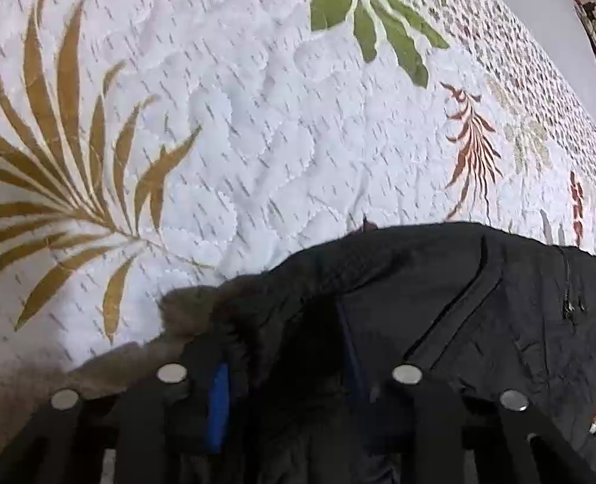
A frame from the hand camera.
- distance from camera to the quilt at pixel [169, 98]: 100 millimeters.
- distance from camera to pixel [209, 288]: 112 millimeters.
